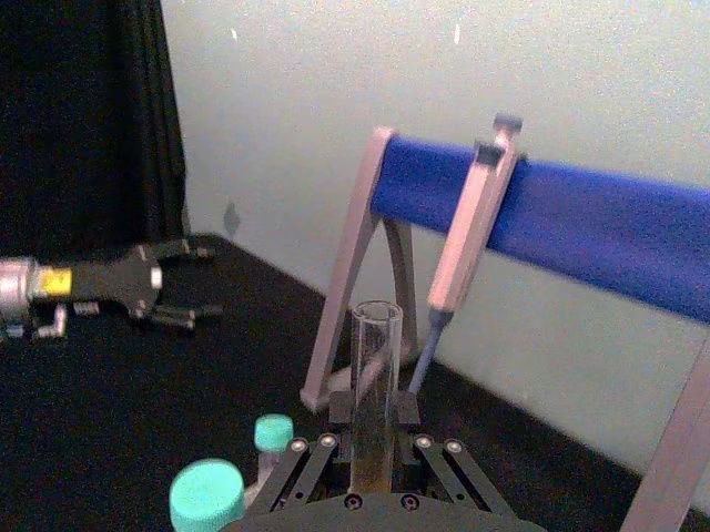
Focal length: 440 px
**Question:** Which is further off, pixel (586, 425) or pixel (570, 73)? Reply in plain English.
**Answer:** Pixel (586, 425) is the farther one.

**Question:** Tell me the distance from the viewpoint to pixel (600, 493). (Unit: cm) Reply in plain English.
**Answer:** Approximately 36.8 cm.

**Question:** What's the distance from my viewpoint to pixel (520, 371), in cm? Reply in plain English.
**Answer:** 46.2 cm, roughly.

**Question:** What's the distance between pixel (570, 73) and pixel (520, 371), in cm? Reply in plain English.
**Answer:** About 29.1 cm, straight-line.

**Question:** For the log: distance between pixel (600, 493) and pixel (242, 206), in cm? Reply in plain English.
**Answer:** About 69.2 cm, straight-line.

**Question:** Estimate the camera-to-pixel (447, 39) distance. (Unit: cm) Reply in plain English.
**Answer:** Approximately 43.7 cm.

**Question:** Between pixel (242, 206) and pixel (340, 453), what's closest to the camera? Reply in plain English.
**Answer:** That's pixel (340, 453).

